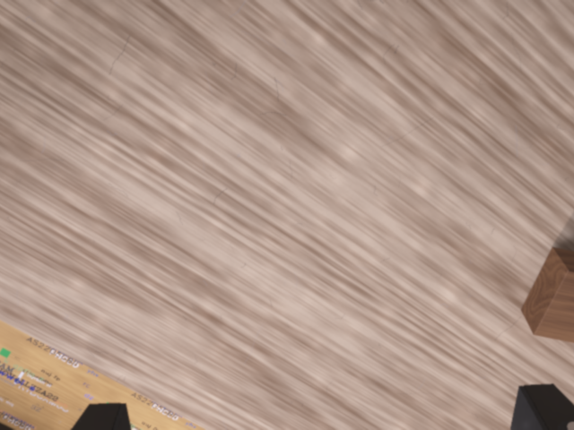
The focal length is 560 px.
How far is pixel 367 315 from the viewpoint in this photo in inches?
11.74

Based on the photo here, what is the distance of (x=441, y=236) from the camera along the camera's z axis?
0.273 metres

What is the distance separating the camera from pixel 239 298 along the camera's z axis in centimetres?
29.8

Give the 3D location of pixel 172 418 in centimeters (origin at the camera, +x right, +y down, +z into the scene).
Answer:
(-28.6, 51.1, 141.5)

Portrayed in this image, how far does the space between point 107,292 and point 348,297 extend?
5.02 inches

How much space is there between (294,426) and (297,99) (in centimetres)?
20.2

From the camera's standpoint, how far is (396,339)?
0.999ft

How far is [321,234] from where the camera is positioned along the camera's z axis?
0.277 m

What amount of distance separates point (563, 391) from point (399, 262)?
130mm

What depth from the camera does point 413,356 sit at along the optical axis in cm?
31.0

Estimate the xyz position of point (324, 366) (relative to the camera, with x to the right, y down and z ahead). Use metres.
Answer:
(0.021, 0.086, 0.317)

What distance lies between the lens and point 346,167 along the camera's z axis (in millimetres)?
259

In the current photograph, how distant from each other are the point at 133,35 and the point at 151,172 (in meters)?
0.062

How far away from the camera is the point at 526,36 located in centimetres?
22.8

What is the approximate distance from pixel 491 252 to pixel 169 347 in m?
0.180

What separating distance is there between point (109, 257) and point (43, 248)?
34mm

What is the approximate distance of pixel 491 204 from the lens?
0.264m

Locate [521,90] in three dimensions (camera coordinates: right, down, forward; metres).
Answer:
(0.100, -0.053, 0.238)
